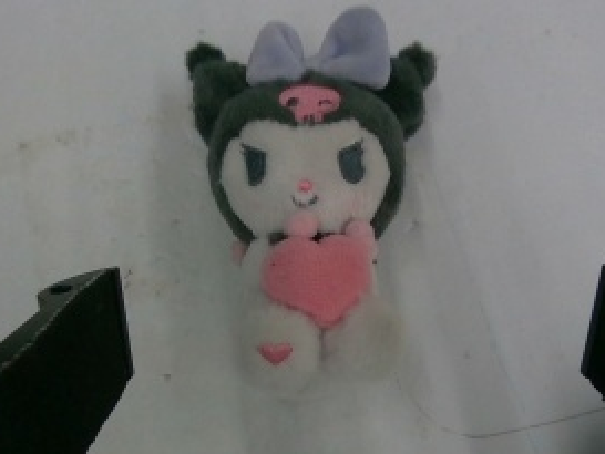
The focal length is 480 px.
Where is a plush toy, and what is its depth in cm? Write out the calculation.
Location: (309, 120)
Opposite edges: (308, 58), (369, 374)
Apparent size = √((369 - 308)² + (374 - 58)²) = 322 px
Real size ≈ 9.8 cm
Depth = focal length × real size / apparent size = 480 × 9.8 / 322 = 14.6 cm
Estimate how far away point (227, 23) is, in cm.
20.9
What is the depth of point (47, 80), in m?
0.20
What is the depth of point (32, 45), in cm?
20.8
